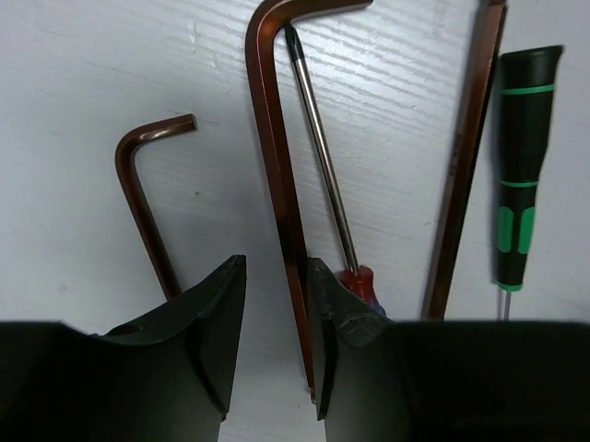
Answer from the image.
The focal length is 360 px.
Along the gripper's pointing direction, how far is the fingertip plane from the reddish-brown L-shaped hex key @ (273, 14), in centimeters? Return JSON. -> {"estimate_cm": 5.2}
